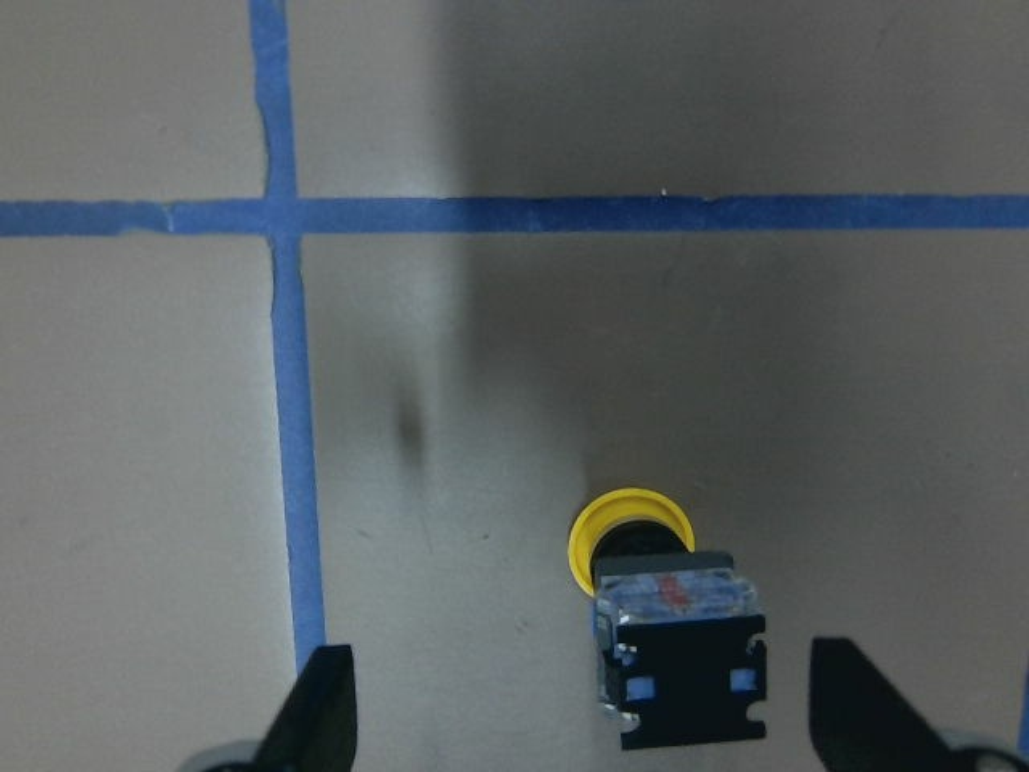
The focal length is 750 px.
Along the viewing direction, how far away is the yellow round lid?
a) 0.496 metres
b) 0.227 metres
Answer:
b
